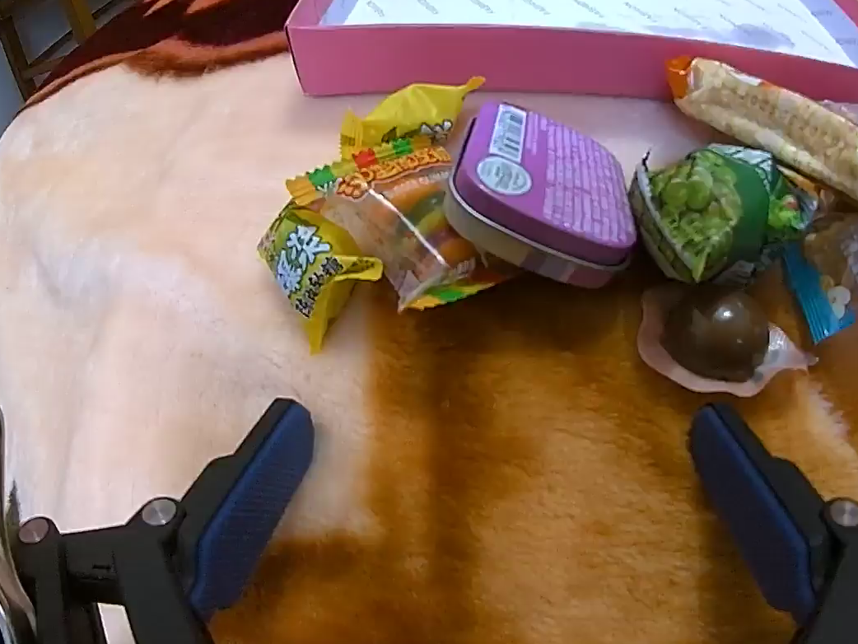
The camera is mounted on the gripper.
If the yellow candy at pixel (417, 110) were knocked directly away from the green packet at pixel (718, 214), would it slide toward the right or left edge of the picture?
left
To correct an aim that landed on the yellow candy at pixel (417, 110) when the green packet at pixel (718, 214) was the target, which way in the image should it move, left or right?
right
